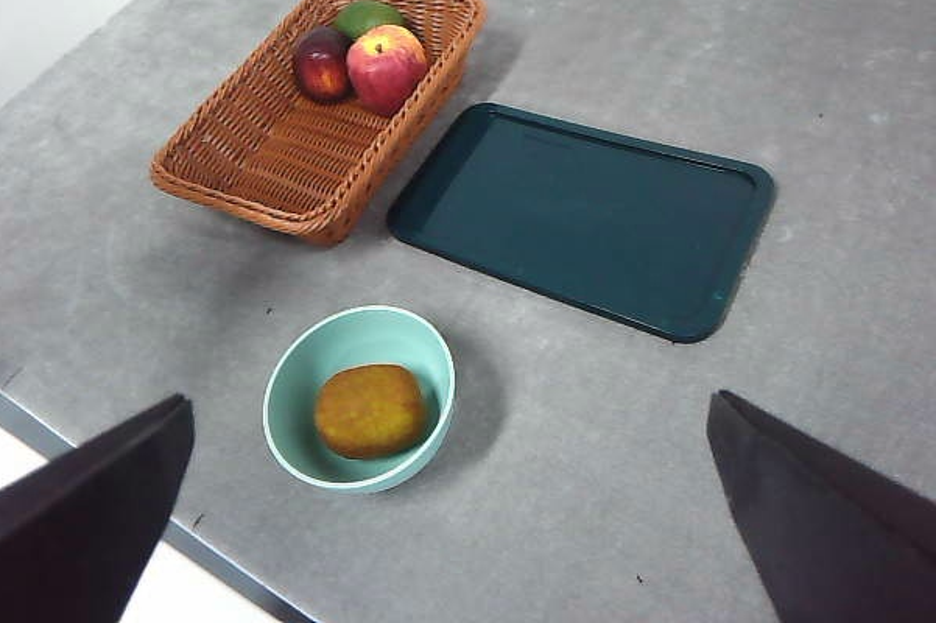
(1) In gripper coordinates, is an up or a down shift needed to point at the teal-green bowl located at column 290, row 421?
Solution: down
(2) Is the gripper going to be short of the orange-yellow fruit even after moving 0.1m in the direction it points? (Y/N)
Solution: Y
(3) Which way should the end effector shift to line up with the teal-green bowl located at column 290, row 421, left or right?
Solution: left
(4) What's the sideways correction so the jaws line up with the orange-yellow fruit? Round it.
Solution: 0.05m to the left
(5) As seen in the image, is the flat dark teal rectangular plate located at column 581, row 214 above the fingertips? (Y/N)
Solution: Y
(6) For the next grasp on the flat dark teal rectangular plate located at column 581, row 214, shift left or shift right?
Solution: right
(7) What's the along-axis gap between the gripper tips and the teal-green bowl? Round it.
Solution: 0.26m
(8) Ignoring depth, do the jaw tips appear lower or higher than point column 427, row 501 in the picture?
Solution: higher
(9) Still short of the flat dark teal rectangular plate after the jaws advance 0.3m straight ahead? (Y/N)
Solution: Y
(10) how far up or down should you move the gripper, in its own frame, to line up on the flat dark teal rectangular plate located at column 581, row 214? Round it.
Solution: 0.10m down
